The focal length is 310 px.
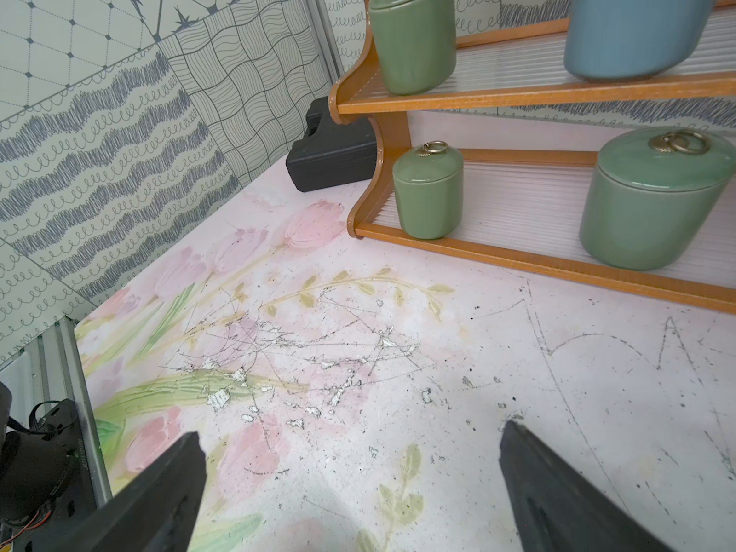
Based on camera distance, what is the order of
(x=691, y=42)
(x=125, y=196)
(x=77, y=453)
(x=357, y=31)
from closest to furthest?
(x=691, y=42) < (x=77, y=453) < (x=125, y=196) < (x=357, y=31)

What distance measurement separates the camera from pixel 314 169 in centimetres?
51.1

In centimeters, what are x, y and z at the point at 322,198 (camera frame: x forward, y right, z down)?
(52.3, -7.9, -12.3)

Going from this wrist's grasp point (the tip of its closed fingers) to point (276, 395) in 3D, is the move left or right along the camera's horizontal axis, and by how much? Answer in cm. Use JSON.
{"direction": "left", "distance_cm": 9.2}

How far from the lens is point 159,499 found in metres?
0.074

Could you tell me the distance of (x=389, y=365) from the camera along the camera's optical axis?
312 millimetres

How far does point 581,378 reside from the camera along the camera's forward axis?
26.4 centimetres

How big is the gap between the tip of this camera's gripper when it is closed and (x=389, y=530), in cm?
18.8

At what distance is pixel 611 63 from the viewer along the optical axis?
8.47 inches

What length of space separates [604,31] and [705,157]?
0.110m

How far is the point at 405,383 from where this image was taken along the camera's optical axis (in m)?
0.297

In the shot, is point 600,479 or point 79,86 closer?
point 600,479

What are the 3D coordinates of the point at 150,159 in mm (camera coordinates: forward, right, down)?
(527, -391, -195)

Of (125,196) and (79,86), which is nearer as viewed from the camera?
(79,86)

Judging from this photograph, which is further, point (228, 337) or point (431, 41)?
point (228, 337)

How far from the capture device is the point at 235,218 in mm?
565

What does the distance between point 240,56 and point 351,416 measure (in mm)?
640

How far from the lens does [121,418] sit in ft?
1.162

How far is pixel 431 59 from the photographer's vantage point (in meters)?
0.283

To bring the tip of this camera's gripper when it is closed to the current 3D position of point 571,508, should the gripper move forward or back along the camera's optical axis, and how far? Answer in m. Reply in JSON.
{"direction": "back", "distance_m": 0.028}

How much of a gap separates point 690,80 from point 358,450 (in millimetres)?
338

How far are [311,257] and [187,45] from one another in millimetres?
425

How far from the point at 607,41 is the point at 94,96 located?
63.6 centimetres

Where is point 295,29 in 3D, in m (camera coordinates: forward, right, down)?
(0.642, -0.156, -0.492)

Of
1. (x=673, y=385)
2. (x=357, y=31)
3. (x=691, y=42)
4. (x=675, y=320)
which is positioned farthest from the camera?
(x=357, y=31)

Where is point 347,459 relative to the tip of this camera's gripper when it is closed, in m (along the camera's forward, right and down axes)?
(0.173, -0.013, 0.099)

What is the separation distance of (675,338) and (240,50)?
740 mm
